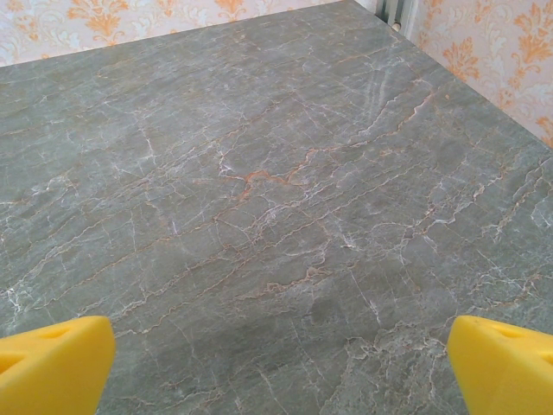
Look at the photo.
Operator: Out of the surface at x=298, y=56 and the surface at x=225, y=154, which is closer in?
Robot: the surface at x=225, y=154
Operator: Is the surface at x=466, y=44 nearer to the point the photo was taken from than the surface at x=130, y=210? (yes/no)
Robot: no
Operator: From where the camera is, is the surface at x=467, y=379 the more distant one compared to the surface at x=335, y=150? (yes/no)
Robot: no
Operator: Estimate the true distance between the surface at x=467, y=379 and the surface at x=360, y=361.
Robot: approximately 76 millimeters
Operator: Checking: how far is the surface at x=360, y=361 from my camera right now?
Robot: approximately 154 millimeters
